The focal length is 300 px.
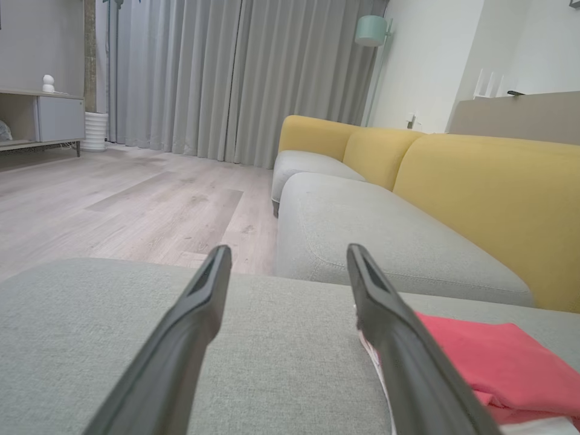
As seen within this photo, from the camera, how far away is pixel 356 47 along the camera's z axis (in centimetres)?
333.9

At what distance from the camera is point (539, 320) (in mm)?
436

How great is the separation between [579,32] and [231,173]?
2582mm

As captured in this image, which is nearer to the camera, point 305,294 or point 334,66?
point 305,294

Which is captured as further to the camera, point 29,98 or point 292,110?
point 292,110

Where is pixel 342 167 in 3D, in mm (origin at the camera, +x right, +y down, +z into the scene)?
(359, -345, 2065)

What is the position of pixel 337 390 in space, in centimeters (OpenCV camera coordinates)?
(3.9, 14.5, 23.9)

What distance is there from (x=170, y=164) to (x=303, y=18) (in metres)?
2.115

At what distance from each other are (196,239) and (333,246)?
0.888 m

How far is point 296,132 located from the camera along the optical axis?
2776 millimetres

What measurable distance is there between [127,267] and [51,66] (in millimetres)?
2963

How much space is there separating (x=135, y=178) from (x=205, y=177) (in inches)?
23.03

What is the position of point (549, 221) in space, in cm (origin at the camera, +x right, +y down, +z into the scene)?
(63.2, 0.9, 70.5)

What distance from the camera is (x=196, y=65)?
129.68 inches

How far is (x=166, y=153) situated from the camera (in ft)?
11.035

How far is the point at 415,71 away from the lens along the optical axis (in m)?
2.315

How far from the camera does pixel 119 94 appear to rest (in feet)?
10.903

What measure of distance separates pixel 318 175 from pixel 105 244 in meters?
0.987

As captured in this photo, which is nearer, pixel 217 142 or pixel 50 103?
pixel 50 103

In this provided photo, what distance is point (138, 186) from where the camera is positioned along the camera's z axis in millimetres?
1978

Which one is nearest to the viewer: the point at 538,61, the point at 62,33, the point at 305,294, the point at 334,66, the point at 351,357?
the point at 351,357

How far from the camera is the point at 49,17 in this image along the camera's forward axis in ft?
7.481

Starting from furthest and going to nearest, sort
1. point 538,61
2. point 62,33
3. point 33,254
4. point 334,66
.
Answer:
point 334,66, point 62,33, point 538,61, point 33,254
